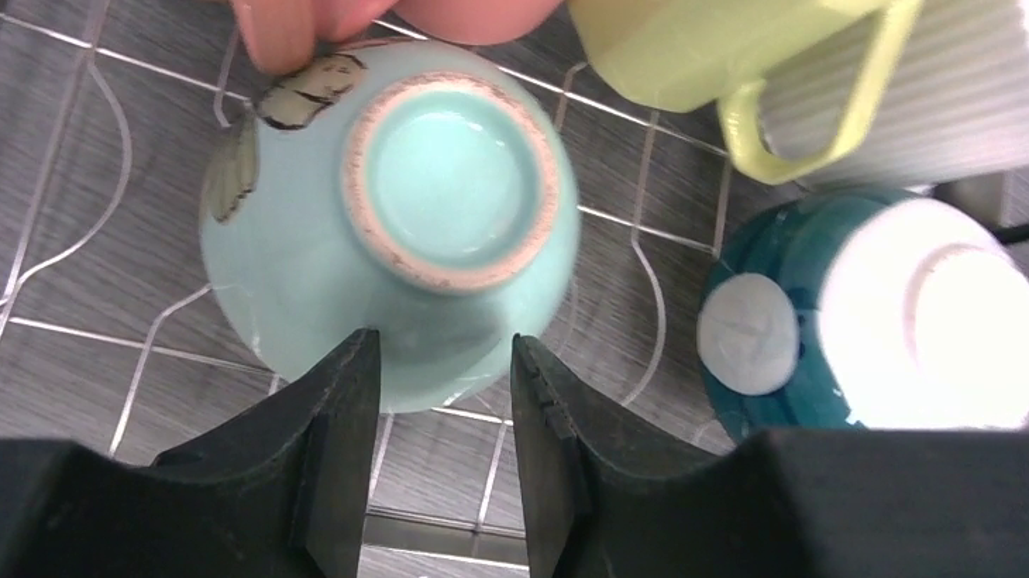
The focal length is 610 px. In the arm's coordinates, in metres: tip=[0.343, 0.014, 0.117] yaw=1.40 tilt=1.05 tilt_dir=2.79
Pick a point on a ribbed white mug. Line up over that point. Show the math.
Ribbed white mug: at (962, 123)
Where the gripper would land: (443, 347)
Error right in the image: about 0.158 m
Error up in the image: about 0.069 m
Image right, in the arm's axes = (cos(yaw), sin(yaw)) = (cos(1.40), sin(1.40)) = (0.170, 0.985)
Image up, in the arm's axes = (-sin(yaw), cos(yaw)) = (-0.985, 0.170)
Move = error right * image right + error up * image up = 0.158 * (0.170, 0.985) + 0.069 * (-0.985, 0.170) = (-0.041, 0.167) m
Target = tip + move = (0.343, 0.014) + (-0.041, 0.167) = (0.302, 0.181) m
Length of the move = sqrt((-0.041)^2 + 0.167^2) = 0.172 m
Lined up before moving (within 0.02 m)? 0.172 >= 0.02, so no
